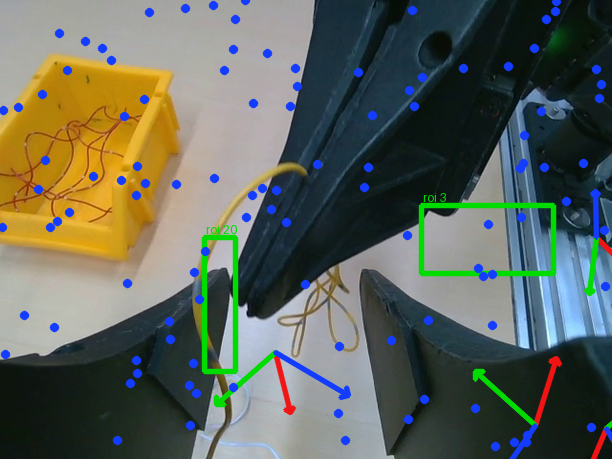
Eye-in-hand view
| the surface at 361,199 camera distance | 0.113 meters |
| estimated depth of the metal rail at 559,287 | 0.368 meters |
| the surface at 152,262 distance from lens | 0.340 meters |
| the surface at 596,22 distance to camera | 0.173 meters |
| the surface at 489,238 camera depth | 0.390 meters |
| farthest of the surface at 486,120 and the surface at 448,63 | the surface at 486,120 |
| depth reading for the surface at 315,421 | 0.287 meters |
